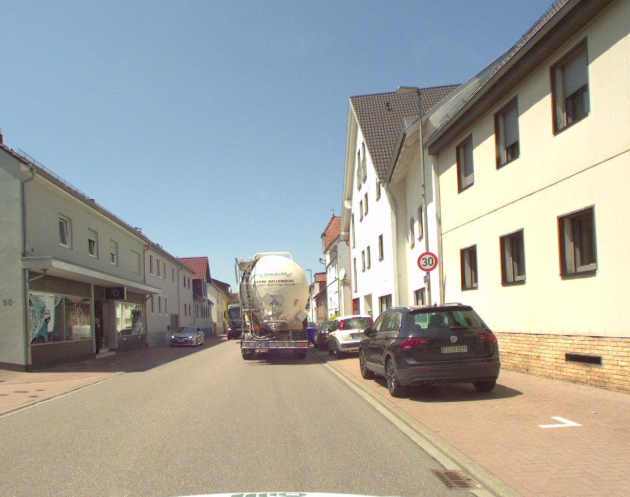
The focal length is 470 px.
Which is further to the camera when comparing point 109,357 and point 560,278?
point 109,357

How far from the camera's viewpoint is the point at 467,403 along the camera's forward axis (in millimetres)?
7616

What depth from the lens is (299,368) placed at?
1411 cm

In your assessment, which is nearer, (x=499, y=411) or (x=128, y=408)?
(x=499, y=411)

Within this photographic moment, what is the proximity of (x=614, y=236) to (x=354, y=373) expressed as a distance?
647 centimetres

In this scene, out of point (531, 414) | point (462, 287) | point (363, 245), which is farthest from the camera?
point (363, 245)

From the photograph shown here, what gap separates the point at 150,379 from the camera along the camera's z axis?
12.4 m

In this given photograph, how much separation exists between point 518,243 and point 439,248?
349cm

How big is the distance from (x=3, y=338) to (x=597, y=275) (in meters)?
15.9

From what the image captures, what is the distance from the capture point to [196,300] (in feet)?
160

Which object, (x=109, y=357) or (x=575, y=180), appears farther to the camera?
(x=109, y=357)

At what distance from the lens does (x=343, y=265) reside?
38586 millimetres

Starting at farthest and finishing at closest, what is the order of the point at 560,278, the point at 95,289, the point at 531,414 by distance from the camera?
the point at 95,289 → the point at 560,278 → the point at 531,414

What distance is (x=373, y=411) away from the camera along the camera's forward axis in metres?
7.42

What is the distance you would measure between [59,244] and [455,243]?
46.8 ft

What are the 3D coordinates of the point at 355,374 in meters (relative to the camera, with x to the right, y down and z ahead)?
(0.97, 3.19, 11.94)

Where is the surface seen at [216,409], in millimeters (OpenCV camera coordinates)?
(-1651, 2634, 7453)

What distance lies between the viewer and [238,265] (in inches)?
644

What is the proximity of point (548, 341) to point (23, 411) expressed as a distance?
33.4 feet

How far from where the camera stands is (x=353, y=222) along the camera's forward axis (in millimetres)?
31232

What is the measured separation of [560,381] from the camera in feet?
30.3

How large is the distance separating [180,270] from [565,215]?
116 ft

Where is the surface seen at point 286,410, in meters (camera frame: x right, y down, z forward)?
(-0.49, 2.60, 7.41)
